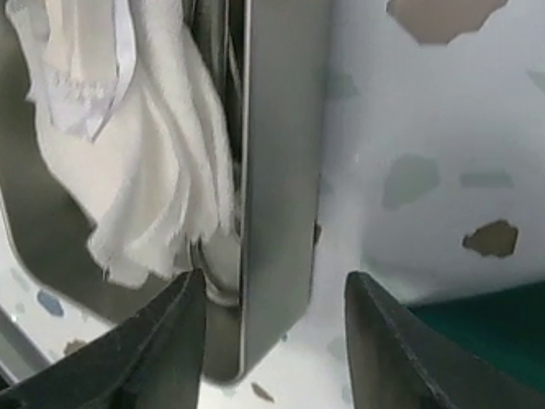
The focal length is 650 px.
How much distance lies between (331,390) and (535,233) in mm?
83

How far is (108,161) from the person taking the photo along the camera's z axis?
149 mm

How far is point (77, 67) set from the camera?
0.440ft

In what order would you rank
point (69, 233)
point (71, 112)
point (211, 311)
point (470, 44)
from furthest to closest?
point (69, 233)
point (211, 311)
point (71, 112)
point (470, 44)

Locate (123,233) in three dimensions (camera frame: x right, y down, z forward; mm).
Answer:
(-33, 6, 143)

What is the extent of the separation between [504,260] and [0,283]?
22.2cm

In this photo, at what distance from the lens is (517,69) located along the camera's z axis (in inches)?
4.57

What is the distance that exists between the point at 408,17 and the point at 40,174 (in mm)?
115

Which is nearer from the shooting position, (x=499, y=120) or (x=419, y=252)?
(x=499, y=120)

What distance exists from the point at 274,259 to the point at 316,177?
0.022 metres

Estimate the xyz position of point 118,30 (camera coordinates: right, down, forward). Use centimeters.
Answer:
(-3.1, -3.5, 12.9)

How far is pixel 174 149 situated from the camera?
0.138m

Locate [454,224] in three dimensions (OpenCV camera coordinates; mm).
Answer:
(39, 4, 138)

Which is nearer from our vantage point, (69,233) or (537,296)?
(537,296)

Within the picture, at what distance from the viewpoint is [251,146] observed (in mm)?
121

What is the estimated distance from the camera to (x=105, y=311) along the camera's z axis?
182mm

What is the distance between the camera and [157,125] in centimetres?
13.6

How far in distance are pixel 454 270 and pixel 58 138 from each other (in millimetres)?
100

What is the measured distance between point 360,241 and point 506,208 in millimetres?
37

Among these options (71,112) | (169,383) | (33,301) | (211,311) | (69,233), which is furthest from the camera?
(33,301)

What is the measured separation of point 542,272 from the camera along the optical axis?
13.1 centimetres

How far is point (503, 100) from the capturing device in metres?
0.120

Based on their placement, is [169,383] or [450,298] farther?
[450,298]
